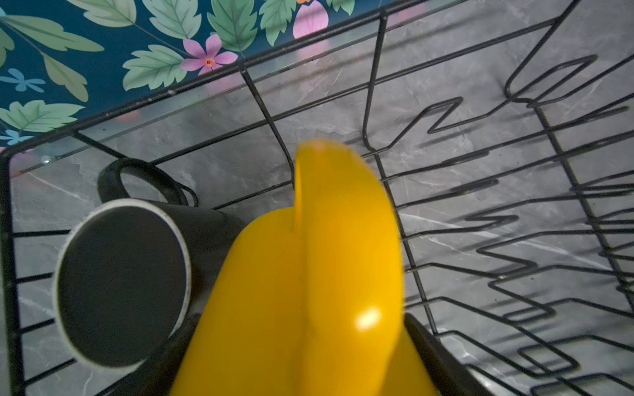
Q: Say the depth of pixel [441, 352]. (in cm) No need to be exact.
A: 7
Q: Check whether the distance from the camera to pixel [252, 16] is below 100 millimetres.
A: No.
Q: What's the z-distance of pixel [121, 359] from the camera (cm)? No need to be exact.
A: 11
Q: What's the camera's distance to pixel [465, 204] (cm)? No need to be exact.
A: 21
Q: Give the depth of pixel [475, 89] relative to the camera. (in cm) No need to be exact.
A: 22
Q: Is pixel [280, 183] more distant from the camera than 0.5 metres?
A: No.
